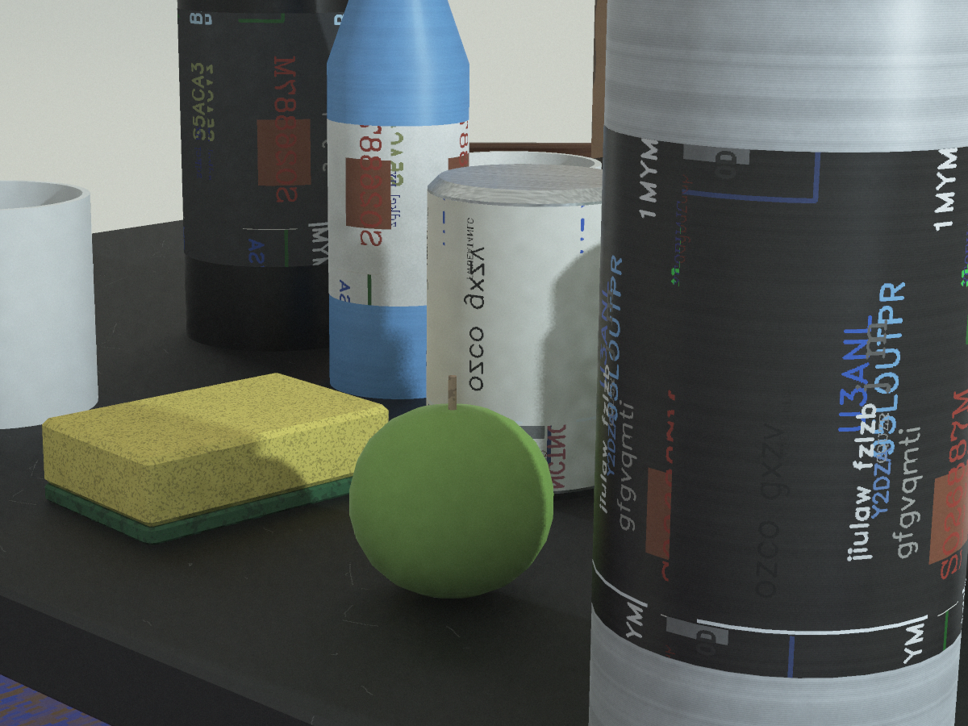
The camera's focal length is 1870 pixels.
Could you work out the distance between the can at (519, 303) and the sponge at (207, 455)?

Approximately 4.6 inches

Could you check which is nearer to the camera, the can at (519, 303) or the mug at (46, 302)?

The can

Of the sponge at (207, 455) and the surface at (99, 252), which has the smaller depth?

The sponge at (207, 455)

Which sits further from the lens, the surface at (27, 278) or the surface at (742, 279)?

The surface at (27, 278)

distance from camera to the surface at (536, 448)?

Approximately 22.0 inches

What's the distance to the surface at (744, 267) from the camera position?

Approximately 15.4 inches

From the viewpoint of this shot, is the surface at (788, 598) under 30 inches away?

Yes

